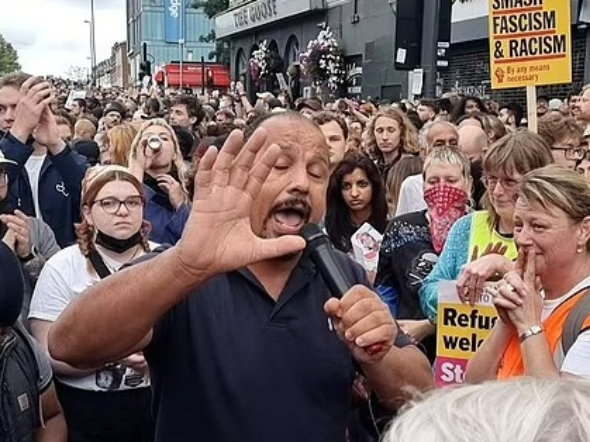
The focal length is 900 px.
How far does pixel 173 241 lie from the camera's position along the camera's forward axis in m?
5.16

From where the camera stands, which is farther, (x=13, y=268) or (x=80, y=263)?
(x=80, y=263)

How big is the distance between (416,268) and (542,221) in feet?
4.44

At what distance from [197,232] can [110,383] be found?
1861mm

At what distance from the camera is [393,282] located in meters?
4.49

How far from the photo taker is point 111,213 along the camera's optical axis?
3.97 m

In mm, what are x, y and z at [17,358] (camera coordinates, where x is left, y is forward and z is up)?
(897, 2909, -444)

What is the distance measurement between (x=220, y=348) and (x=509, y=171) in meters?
2.18

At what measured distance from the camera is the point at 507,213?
3839 millimetres

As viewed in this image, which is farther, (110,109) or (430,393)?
(110,109)

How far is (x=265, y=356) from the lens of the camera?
2.14m

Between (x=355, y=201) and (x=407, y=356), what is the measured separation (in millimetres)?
2954

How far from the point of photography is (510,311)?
2.74 metres

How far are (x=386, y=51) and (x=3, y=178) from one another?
2282 cm

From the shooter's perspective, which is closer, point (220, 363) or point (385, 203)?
point (220, 363)

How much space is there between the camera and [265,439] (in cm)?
212

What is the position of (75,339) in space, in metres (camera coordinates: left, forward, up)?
(0.50, 2.05, -0.27)

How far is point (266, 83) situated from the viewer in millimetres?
33550

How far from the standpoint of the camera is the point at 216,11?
49.9m

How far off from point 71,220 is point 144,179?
20.7 inches

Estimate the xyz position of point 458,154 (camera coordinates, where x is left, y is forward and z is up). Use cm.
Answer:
(-88, 487, 36)

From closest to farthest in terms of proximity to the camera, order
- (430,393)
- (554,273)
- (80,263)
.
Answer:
(430,393)
(554,273)
(80,263)

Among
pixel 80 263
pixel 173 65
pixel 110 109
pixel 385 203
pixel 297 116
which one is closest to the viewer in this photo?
pixel 297 116
